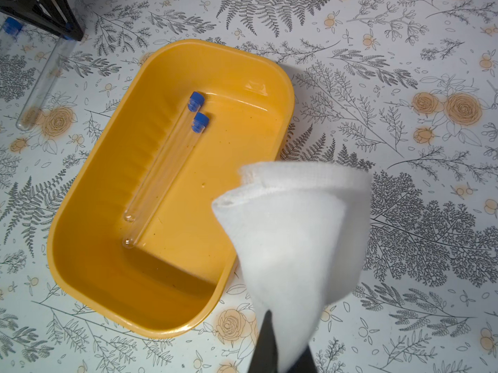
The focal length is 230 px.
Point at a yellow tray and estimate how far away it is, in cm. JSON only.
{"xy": [92, 195], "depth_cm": 22.4}
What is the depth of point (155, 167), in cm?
27.5
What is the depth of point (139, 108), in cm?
24.3
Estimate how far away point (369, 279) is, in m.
0.23
